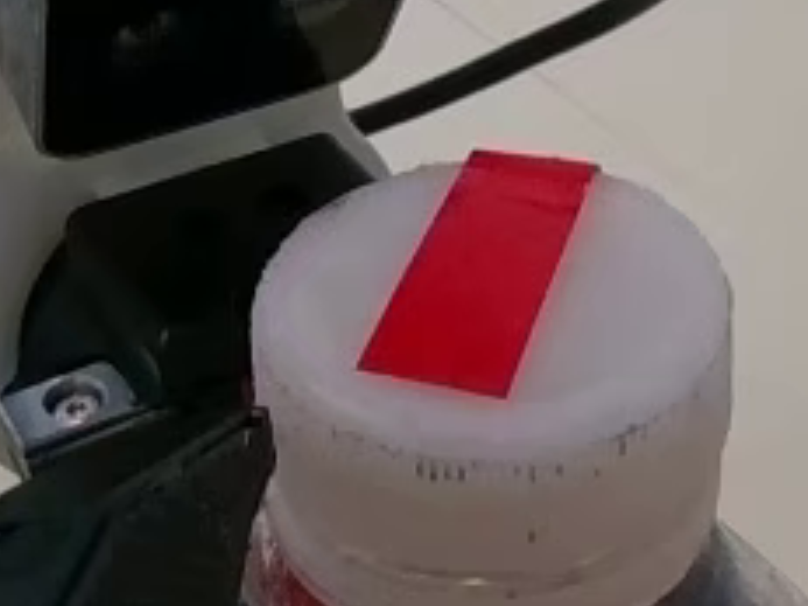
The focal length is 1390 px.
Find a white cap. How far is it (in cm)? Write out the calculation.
Pixel: (526, 520)
Edge pixels: (271, 409), (729, 409)
Size in pixels = 729 - 271 = 458 px
Actual size: about 3.7 cm
Distance from the camera = focal length * actual size / size in pixels = 1390 * 3.7 / 458 = 11.2 cm
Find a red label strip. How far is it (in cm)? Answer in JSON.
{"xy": [456, 327], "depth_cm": 11.3}
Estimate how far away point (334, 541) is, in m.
0.11
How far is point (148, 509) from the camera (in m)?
0.08
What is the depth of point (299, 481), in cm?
11.3
